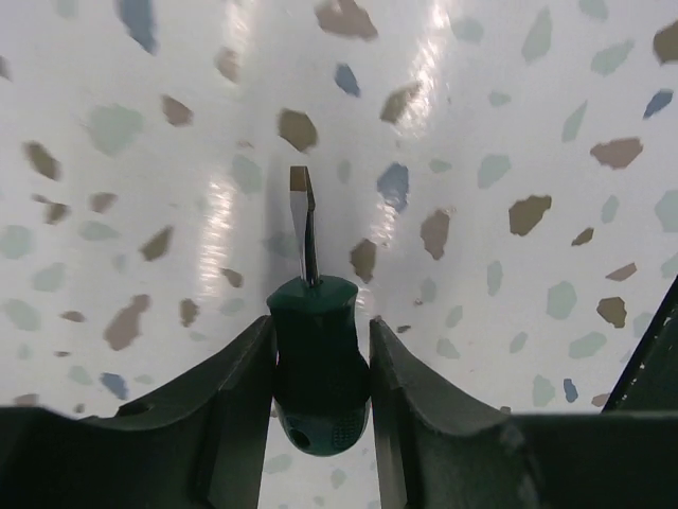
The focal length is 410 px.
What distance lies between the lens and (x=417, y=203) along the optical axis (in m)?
0.162

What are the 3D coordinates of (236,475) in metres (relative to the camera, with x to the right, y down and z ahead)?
(-0.023, 0.046, 0.087)

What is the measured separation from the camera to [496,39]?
0.142m

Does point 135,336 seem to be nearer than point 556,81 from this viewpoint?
No

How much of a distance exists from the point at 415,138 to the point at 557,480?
5.39 inches

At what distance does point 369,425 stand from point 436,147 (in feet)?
0.445

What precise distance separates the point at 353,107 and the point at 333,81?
0.037 ft

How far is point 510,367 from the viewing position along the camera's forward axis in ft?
0.647

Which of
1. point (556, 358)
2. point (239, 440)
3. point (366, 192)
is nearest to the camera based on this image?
point (239, 440)

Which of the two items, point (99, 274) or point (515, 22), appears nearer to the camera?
point (515, 22)

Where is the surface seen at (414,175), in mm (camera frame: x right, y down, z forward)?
(26, -31, 158)

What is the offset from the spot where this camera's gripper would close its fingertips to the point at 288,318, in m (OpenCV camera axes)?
(-0.010, -0.005, -0.017)

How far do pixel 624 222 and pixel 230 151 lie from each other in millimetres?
163

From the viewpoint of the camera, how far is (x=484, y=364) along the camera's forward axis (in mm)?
195

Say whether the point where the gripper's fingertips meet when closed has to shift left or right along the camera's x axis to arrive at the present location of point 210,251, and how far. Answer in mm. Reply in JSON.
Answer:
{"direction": "left", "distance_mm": 45}

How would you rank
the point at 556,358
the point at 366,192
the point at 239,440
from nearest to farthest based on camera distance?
the point at 239,440 → the point at 366,192 → the point at 556,358

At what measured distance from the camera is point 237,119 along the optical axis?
14.5cm

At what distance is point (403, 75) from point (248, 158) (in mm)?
62

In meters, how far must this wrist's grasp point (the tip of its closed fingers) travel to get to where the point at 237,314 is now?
0.046

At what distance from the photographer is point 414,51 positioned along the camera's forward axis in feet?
0.463

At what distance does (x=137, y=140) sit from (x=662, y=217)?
211 mm

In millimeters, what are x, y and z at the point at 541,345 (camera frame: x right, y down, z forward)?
(92, 41, 194)

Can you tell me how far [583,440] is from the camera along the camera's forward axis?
0.032 m

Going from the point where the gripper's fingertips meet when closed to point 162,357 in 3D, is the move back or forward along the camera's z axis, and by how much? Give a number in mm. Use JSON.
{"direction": "forward", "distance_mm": 31}

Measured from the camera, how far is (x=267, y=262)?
0.546 ft

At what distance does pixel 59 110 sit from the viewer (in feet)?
0.456
